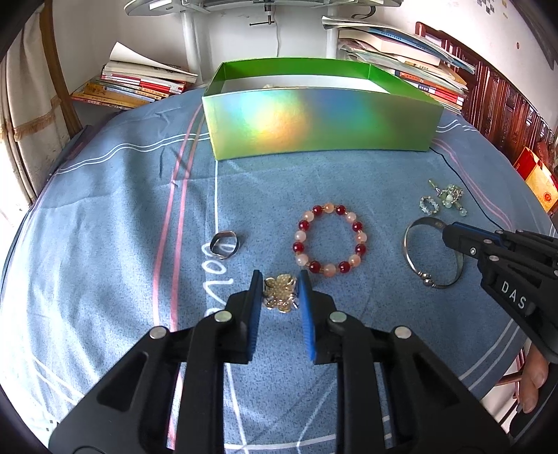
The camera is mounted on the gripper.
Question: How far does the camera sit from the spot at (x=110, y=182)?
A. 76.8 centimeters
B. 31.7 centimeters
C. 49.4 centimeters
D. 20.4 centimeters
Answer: D. 20.4 centimeters

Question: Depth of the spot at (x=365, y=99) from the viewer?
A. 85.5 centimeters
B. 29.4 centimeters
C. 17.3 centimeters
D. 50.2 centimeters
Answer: C. 17.3 centimeters

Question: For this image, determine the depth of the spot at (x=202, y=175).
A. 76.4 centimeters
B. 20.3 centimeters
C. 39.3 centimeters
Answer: B. 20.3 centimeters

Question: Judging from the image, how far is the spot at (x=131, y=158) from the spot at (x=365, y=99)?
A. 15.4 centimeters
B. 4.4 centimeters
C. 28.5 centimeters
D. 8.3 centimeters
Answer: C. 28.5 centimeters

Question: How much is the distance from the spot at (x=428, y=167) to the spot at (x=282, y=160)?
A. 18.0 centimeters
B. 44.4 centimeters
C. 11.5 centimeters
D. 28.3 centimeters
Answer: A. 18.0 centimeters

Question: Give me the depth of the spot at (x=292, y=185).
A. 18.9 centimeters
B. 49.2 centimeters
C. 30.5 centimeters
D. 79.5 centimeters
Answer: A. 18.9 centimeters

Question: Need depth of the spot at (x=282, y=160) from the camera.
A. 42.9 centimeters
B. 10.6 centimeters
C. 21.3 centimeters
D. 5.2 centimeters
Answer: C. 21.3 centimeters

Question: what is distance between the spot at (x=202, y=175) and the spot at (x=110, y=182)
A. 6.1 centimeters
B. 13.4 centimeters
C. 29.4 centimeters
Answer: B. 13.4 centimeters

